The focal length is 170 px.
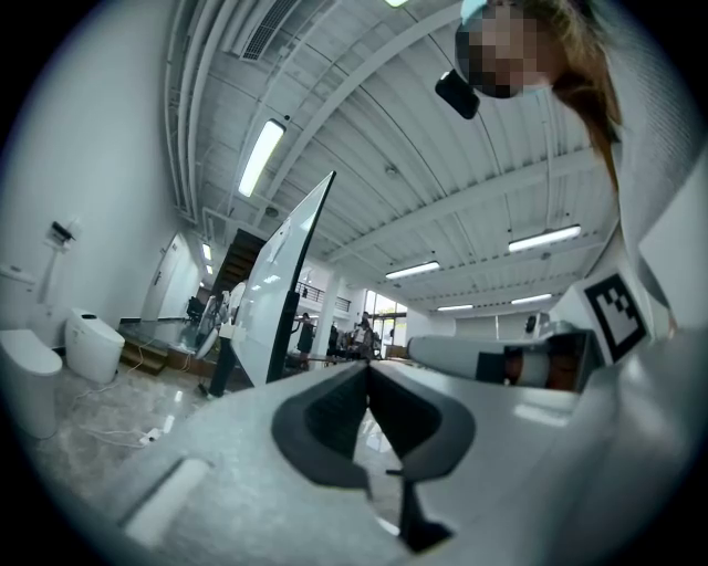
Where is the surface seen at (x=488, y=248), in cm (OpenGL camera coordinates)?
(223.3, 57.8, -241.4)

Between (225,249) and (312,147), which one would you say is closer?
(312,147)

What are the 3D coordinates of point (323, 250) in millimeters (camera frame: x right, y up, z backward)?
(-715, 652, -3376)

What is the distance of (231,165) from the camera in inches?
61.33

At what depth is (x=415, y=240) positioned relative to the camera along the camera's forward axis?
261.4 cm

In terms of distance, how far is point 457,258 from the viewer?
288.0 centimetres

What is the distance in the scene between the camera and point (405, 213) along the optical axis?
7.043ft

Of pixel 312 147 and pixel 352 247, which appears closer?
pixel 312 147

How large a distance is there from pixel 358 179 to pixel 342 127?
611mm

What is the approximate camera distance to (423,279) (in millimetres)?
3780

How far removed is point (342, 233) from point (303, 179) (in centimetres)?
113.7

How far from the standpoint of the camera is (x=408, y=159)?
141.1 centimetres

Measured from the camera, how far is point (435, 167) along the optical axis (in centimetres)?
143.0

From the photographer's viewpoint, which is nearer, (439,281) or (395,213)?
(395,213)

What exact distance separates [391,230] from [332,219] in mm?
909

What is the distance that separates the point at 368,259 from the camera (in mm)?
3388

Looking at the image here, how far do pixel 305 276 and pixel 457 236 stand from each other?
13.160ft

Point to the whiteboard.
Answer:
[291,276]
